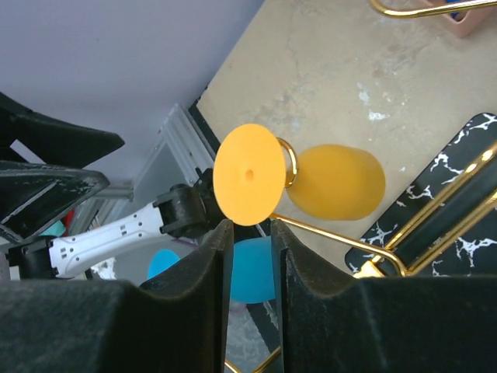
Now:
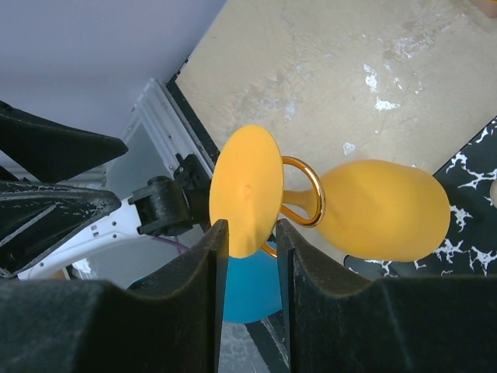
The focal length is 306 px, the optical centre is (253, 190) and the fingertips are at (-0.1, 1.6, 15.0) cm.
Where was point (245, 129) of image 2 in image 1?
[245, 126]
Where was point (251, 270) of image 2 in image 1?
[255, 254]
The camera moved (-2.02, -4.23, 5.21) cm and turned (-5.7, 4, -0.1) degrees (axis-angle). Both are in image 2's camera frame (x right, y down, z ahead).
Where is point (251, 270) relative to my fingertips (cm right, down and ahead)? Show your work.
In image 1: (255, 254)
Lens distortion: small
With the camera's turn undone = (255, 254) rotated by (5.7, -4, 0.1) degrees = (234, 223)
Shift in y = 223 - 270 = -47 px
Pixels from centre = 223 - 190 = 33 px
Depth = (focal length * move down - pixels from centre * move ahead) / shift = (306 * (-4.23) - 33 * 5.21) / (-47) = (-1294.38 - 171.93) / (-47) = -1466.31 / (-47) = 31.2 cm
Right of the camera = (x - centre x) * depth / focal length = (251 - 253) * 31.2 / 306 = -0.2 cm
Down from the camera = (y - centre y) * depth / focal length = (270 - 190) * 31.2 / 306 = 8.2 cm
From the fingertips = (right, down, depth) - fingertips = (-0.2, 8.2, 31.2) - (-0.1, 1.6, 15.0) = (-0.1, 6.6, 16.2) cm
Would closing now pinch that exact spot? no
